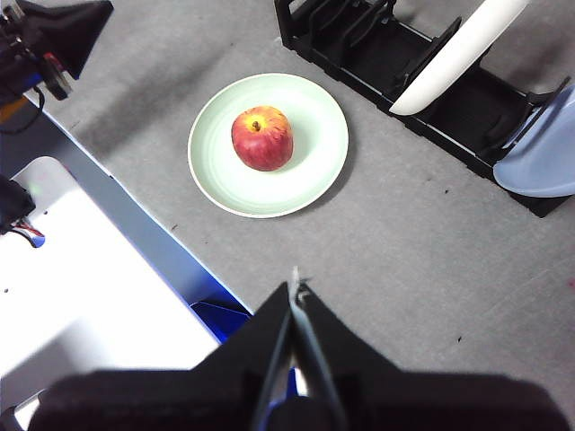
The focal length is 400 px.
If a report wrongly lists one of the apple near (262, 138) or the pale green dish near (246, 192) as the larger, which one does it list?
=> The apple.
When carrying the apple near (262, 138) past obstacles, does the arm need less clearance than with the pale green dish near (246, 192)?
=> Yes.
